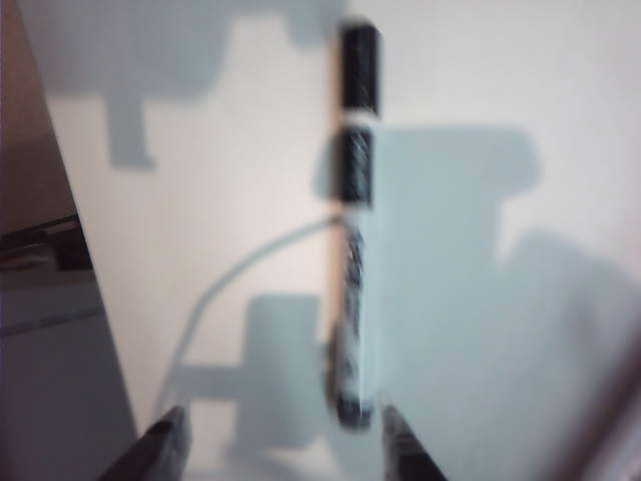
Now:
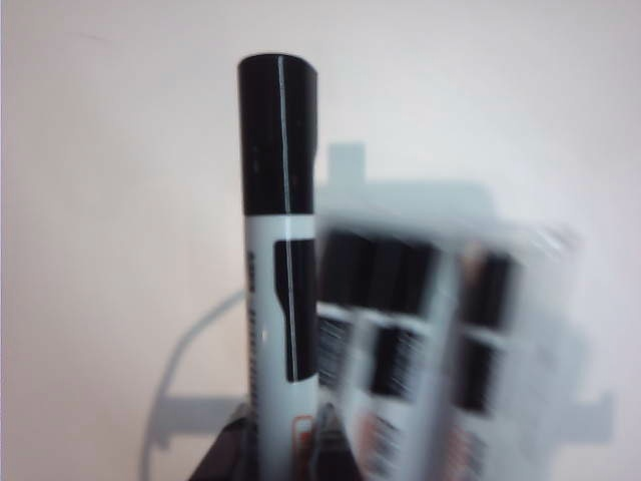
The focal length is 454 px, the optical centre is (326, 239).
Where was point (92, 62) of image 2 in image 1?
out of view
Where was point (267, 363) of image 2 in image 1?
moved
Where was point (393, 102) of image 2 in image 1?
out of view
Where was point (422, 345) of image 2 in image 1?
out of view
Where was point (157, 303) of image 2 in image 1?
[496, 229]
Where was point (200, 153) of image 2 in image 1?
[614, 76]
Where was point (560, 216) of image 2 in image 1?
out of view
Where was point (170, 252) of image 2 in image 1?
[533, 178]
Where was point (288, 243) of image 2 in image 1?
moved
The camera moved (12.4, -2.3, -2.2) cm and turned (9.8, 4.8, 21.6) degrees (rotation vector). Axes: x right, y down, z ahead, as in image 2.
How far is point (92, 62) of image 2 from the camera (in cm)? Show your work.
Match in image 1: out of view, so can't triangulate
Depth ≈ 21.4 cm
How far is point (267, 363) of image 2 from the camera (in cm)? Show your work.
Match in image 1: it moved, so can't triangulate
Depth ≈ 8.7 cm
